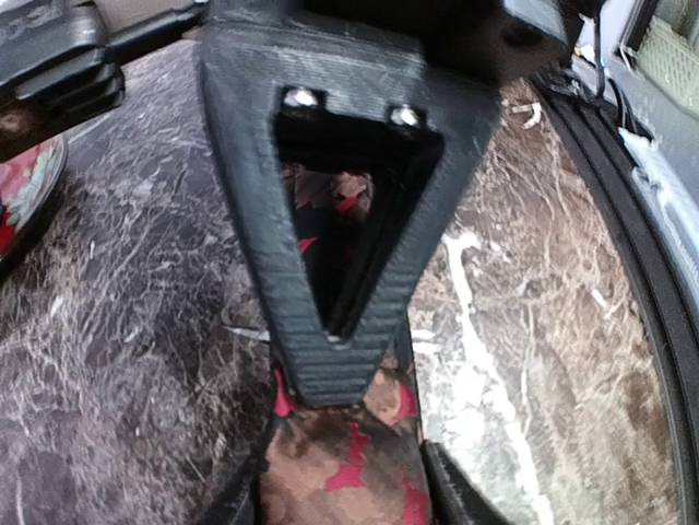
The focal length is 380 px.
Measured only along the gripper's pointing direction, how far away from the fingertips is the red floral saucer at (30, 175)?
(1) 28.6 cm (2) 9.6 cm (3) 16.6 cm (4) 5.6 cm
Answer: (2) 9.6 cm
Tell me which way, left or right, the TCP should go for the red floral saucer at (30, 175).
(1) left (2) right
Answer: (1) left
